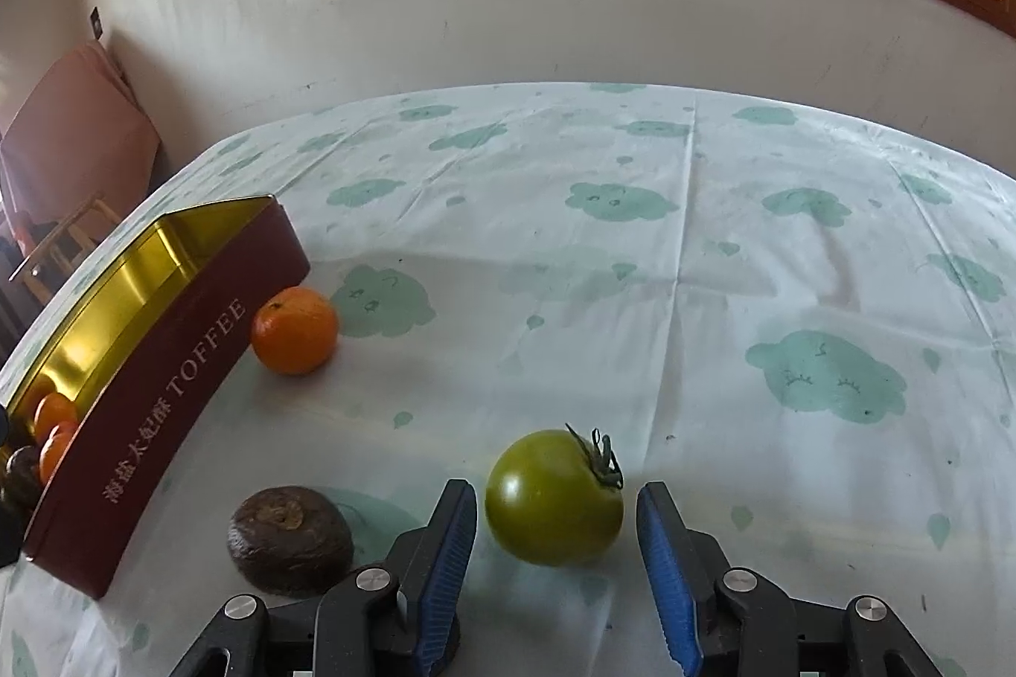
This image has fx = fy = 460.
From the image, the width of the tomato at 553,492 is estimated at 3.4 centimetres.
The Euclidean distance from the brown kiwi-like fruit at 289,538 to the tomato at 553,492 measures 7.8 centimetres.
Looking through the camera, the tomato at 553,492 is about 9.9 centimetres away.
